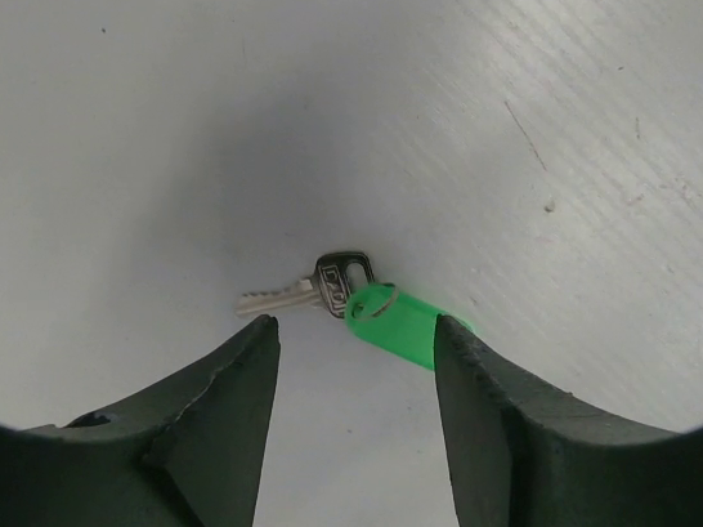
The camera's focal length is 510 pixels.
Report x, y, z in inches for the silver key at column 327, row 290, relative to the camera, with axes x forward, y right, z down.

(6.8, -0.4, 0.4)

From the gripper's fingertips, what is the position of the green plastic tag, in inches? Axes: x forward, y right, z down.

(0.9, 0.4, 0.0)

